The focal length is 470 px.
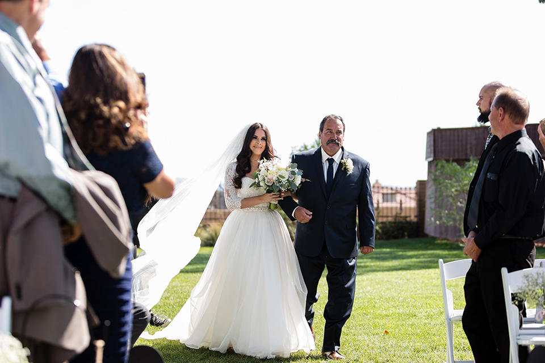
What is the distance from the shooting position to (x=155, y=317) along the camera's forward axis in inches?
238

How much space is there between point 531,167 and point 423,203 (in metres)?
18.1

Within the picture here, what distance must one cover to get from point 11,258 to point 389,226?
20.2 meters

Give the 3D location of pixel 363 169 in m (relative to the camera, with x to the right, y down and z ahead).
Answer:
(1.01, -0.13, 5.20)

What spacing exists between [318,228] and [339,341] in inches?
47.0

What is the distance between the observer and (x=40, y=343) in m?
1.77

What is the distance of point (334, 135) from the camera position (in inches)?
203

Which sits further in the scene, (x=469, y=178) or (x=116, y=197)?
(x=469, y=178)

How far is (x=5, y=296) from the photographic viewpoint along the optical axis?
1.69 meters

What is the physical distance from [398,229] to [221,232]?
1691 cm

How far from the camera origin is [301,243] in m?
5.15

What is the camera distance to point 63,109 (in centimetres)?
215

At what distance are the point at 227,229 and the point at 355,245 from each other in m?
1.42

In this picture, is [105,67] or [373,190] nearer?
[105,67]

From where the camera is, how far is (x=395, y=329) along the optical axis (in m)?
5.95

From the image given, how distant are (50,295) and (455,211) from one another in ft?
57.2

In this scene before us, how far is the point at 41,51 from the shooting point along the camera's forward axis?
2.66m

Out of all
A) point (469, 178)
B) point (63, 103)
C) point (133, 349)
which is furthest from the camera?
point (469, 178)

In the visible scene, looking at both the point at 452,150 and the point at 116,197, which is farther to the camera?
the point at 452,150

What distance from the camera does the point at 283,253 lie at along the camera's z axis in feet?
16.7

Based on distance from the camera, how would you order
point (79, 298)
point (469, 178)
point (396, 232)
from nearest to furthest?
point (79, 298) < point (469, 178) < point (396, 232)

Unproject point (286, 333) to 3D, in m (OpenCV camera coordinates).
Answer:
(0.14, 1.52, 4.69)

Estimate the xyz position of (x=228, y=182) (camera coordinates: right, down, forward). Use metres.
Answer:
(-0.50, 0.01, 5.33)
